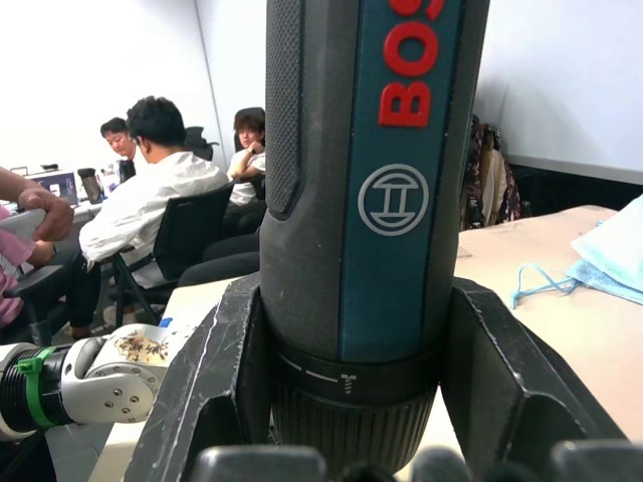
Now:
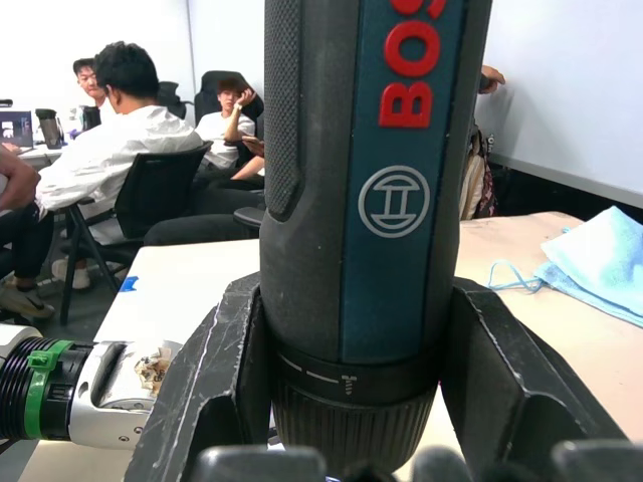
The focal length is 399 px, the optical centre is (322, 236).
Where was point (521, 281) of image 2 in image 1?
[553, 283]
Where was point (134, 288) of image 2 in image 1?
[170, 326]
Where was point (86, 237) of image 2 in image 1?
[130, 283]
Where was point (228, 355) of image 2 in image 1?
on the gripper
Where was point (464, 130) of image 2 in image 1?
on the gripper
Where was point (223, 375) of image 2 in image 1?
on the gripper
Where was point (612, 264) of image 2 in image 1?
out of view
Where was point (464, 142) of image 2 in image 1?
on the gripper
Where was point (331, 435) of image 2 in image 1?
on the gripper
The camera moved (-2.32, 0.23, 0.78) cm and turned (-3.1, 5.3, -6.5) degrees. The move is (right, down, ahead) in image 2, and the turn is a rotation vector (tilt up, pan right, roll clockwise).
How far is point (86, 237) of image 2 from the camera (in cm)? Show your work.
Same point in image 1: (130, 283)
Lens distortion: small
Corrected for the turn = (130, 283) rotated by (3.1, -5.3, 6.5) degrees = (80, 238)
Shift in x = 80 − 86 = -6 px, too small to triangulate
Depth ≈ 140.9 cm
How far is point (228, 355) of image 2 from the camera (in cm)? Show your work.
Same point in image 1: it moves with the camera, so can't triangulate
Depth ≈ 6.2 cm
